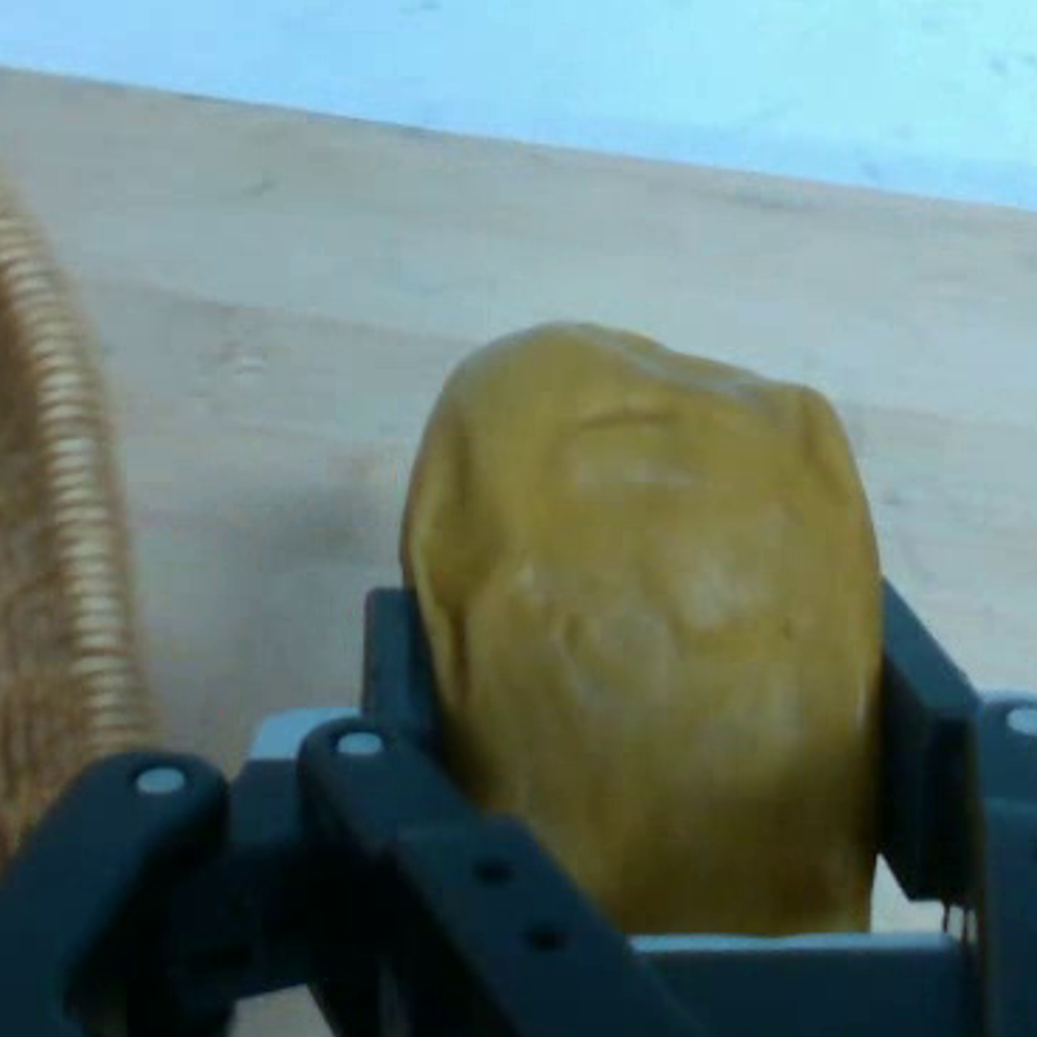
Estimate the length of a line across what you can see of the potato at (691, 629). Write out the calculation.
True size ~ 4.5 cm
Edge pixels: (427, 624), (881, 634)
Size in the image = sqrt((881 - 427)**2 + (634 - 624)**2) = 454 px
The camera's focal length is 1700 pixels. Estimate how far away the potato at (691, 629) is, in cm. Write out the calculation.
Distance = focal length * true size / size in the image = 1700 * 4.5 / 454 = 16.9 cm
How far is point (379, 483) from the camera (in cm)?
33.7
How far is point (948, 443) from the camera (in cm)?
32.8
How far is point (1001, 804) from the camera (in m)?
0.126
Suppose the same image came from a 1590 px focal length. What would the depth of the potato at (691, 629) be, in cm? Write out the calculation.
Distance = focal length * true size / size in the image = 1590 * 4.5 / 454 = 15.8 cm
